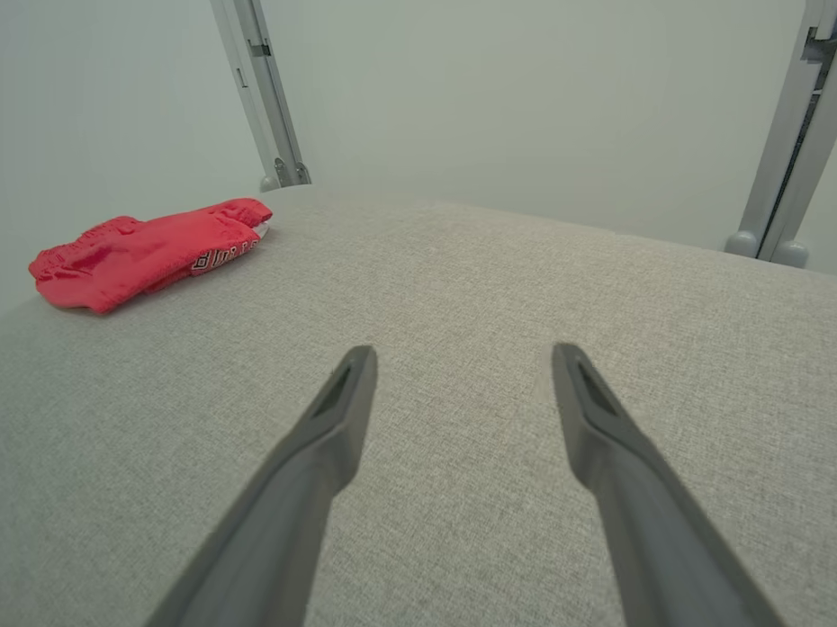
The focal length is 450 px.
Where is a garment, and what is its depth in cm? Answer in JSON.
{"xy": [130, 257], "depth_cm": 37.8}
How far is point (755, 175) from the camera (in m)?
0.608
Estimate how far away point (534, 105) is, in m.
0.724
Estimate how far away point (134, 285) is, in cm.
36.2
